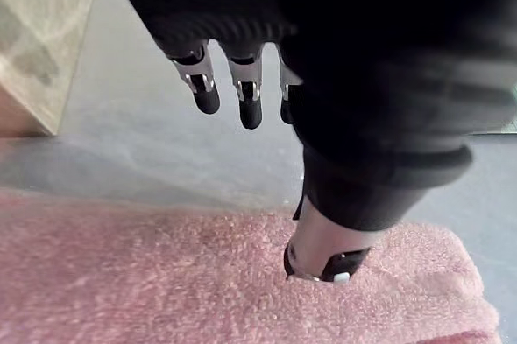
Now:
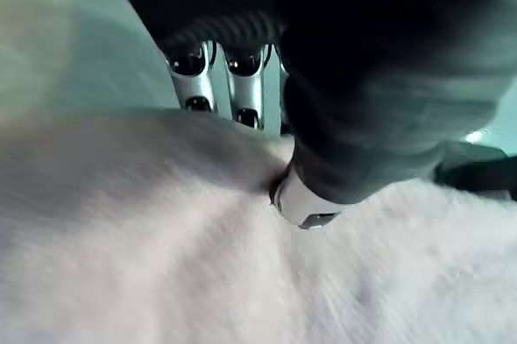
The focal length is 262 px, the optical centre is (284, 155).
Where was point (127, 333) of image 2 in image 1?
out of view
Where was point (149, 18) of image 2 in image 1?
on the gripper
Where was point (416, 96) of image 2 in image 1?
on the gripper
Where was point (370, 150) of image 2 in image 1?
on the gripper
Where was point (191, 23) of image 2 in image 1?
on the gripper
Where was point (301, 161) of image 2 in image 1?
on the gripper
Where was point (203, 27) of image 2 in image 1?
on the gripper
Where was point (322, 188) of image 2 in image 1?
on the gripper
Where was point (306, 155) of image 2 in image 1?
on the gripper
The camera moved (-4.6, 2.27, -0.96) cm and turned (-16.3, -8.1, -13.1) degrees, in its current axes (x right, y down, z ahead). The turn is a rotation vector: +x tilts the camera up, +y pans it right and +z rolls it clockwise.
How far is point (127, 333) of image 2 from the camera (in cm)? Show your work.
Match in image 1: out of view, so can't triangulate
Depth by eye ≈ 9.8 cm
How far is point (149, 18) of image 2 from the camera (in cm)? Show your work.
Match in image 1: it moves with the camera, so can't triangulate
Depth by eye ≈ 7.9 cm
